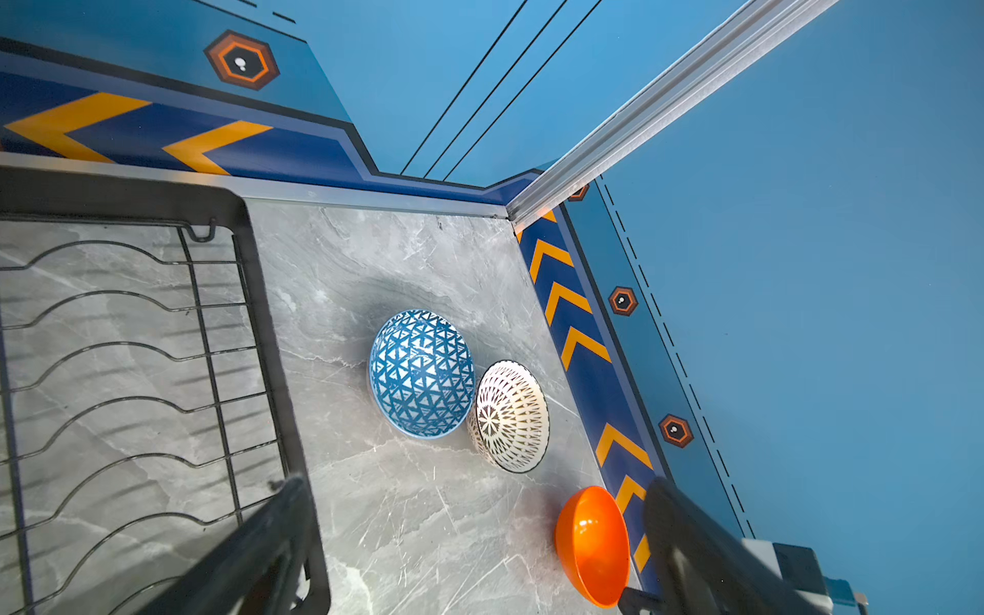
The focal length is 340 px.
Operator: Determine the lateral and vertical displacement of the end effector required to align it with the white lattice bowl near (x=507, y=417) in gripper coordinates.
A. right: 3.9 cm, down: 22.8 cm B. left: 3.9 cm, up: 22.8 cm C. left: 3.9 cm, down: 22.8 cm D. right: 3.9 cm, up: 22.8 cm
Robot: A
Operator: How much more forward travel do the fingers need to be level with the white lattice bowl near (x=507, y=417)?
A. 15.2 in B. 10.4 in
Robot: B
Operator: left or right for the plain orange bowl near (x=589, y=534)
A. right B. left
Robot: A
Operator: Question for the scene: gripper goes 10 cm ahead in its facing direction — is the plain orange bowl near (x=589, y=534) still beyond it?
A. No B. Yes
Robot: B
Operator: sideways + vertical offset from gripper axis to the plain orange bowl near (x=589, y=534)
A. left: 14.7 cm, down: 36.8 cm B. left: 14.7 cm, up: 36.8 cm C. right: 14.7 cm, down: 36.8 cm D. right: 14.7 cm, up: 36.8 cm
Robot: C
